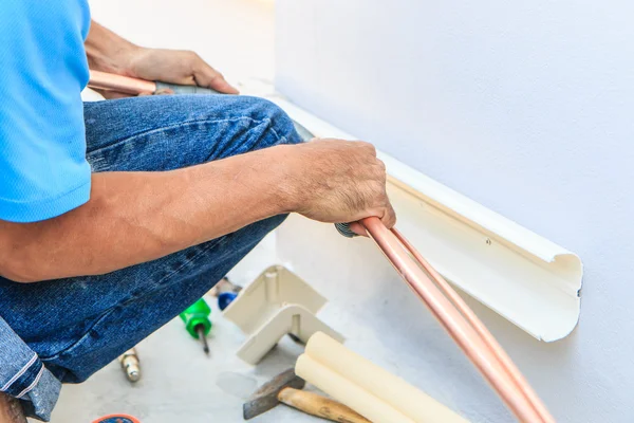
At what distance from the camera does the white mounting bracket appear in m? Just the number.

1.47

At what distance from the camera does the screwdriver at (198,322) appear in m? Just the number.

1.54

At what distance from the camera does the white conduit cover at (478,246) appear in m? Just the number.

1.31

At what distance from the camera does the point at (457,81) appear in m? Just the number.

1.30

